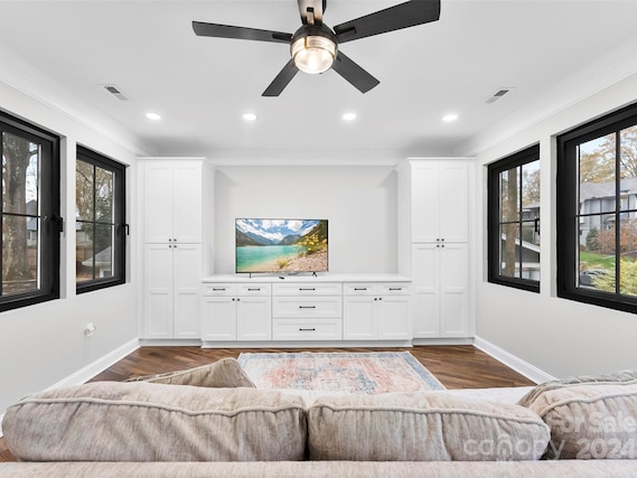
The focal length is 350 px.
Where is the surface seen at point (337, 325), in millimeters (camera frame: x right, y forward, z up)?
(215, 4080, -1000)

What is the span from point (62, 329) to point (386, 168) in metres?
3.97

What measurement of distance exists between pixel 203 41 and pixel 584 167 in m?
2.96

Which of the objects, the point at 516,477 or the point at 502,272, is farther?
the point at 502,272

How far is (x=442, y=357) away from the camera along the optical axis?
3.80 m

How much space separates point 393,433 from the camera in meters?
0.75

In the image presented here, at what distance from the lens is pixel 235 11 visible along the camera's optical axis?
72.6 inches

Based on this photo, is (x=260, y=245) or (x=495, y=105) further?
(x=260, y=245)

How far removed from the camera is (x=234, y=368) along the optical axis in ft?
3.32

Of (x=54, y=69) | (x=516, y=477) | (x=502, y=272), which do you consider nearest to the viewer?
(x=516, y=477)

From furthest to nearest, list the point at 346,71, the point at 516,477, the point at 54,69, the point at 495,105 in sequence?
the point at 495,105
the point at 54,69
the point at 346,71
the point at 516,477

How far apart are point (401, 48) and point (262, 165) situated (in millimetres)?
2713

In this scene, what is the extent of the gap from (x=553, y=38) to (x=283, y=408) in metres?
2.56

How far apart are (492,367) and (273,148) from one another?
347cm

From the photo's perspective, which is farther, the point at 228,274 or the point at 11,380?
the point at 228,274

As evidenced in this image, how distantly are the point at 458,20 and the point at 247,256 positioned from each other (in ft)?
10.6

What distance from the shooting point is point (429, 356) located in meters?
3.83

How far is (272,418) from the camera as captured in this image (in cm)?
77

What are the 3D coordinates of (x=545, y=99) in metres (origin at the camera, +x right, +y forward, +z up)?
(1.87, 2.97, 1.15)

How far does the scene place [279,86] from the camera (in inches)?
84.4

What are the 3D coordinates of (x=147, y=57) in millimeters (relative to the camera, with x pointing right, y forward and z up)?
(-1127, 2255, 1191)

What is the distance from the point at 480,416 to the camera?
779 millimetres

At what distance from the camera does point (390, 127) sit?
3.74m
